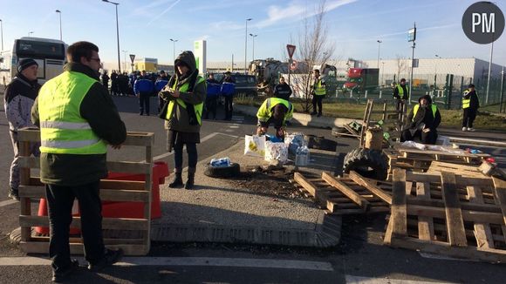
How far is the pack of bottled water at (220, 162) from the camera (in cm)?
670.7
